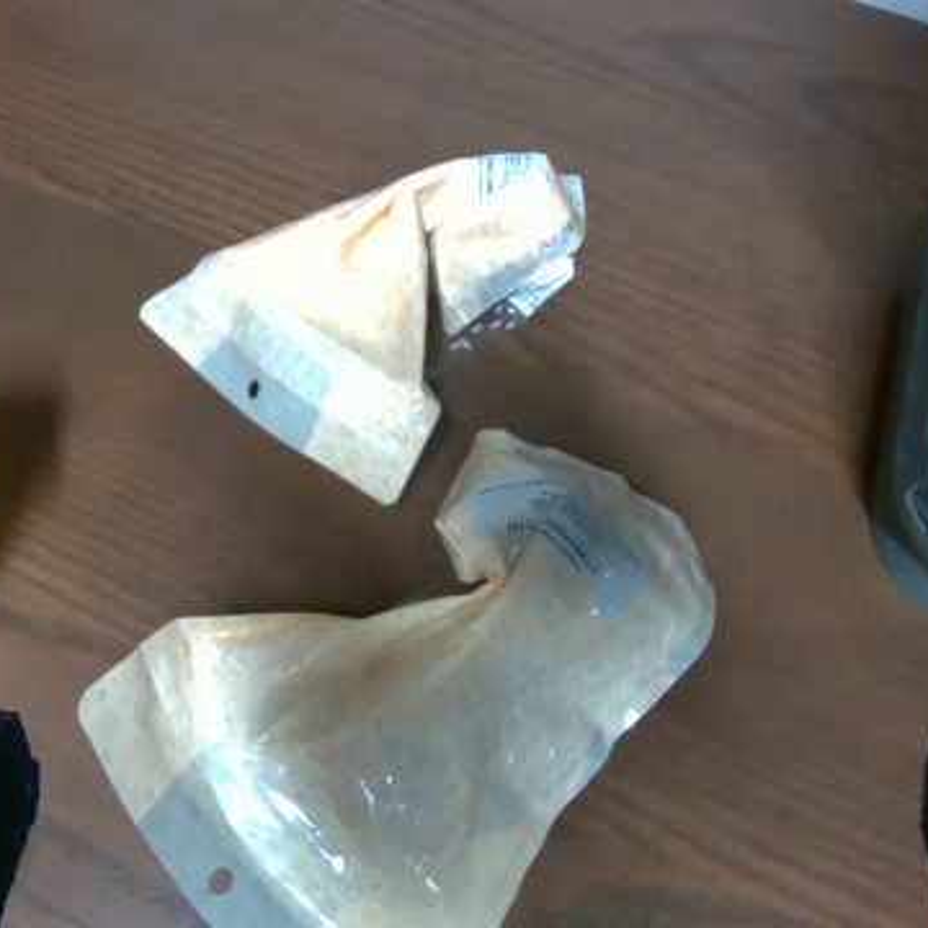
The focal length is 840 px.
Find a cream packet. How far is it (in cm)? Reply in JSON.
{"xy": [351, 761], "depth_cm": 26.1}
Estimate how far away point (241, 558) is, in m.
0.329
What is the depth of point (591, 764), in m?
0.294
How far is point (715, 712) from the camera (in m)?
0.316
